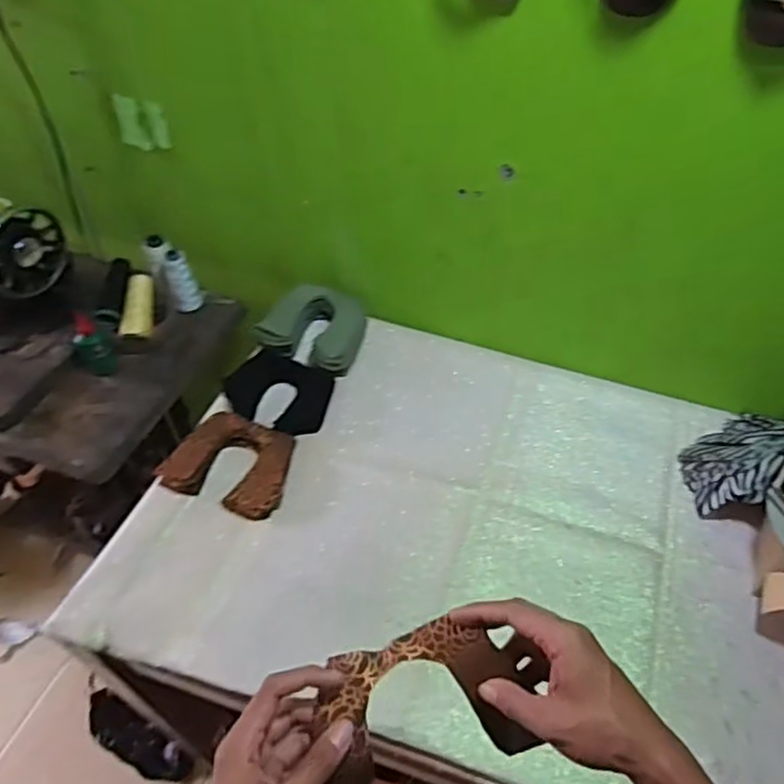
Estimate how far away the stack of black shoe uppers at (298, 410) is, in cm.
101.9
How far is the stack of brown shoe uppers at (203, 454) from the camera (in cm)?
92.2
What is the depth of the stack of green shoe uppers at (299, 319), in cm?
108.2
